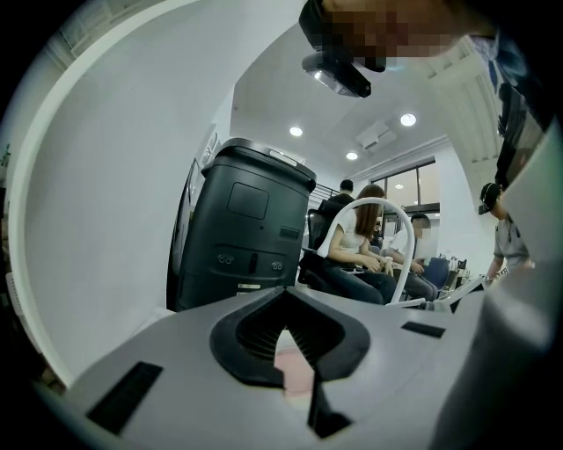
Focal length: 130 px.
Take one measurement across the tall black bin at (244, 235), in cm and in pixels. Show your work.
Physical size ≈ 49.2 cm
Opposite edges: (191, 220), (301, 244)
Size in the image = √((301 - 191)² + (244 - 220)²) = 113 px
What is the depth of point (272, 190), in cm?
55.0
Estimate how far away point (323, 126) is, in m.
3.867
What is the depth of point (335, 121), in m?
3.564
